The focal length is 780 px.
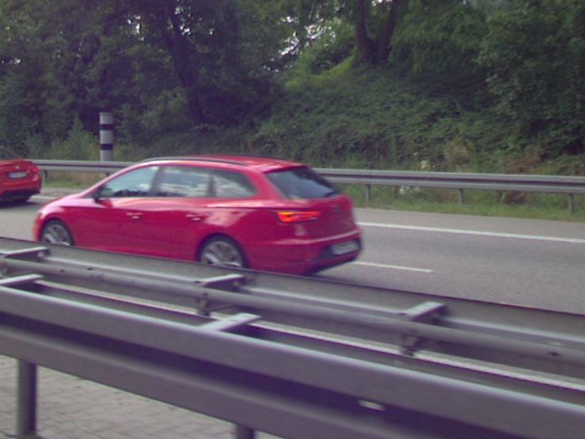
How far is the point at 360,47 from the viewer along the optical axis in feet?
104

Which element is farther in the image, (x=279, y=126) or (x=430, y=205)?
(x=279, y=126)

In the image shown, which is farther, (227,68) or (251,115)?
(251,115)

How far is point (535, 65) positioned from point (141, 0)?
1005 centimetres

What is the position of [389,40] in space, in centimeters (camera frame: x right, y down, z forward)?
(315, -575, 2636)

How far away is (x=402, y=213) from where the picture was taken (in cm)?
755

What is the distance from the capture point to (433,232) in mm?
7416

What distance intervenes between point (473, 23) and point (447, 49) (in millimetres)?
1826

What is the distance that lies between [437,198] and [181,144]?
18.8m

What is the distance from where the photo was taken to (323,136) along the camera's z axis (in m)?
22.1

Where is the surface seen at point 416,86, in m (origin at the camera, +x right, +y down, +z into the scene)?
(3.48, -3.73, 23.25)

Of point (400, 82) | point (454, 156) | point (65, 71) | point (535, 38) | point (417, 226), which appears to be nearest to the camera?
point (417, 226)

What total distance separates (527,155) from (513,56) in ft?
7.52

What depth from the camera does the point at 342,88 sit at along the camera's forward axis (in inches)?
971

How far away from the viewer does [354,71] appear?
2689cm

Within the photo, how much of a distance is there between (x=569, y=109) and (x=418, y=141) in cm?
358

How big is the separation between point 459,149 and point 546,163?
6.40ft

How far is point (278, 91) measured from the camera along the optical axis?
2313 cm

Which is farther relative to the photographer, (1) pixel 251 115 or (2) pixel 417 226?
(1) pixel 251 115

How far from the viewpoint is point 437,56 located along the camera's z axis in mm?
21455

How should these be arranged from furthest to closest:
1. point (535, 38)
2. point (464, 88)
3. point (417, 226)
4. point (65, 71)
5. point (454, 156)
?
1. point (65, 71)
2. point (464, 88)
3. point (454, 156)
4. point (535, 38)
5. point (417, 226)

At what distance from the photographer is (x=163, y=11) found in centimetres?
2333

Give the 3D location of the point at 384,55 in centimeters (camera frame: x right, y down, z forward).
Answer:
(298, -529, 2653)
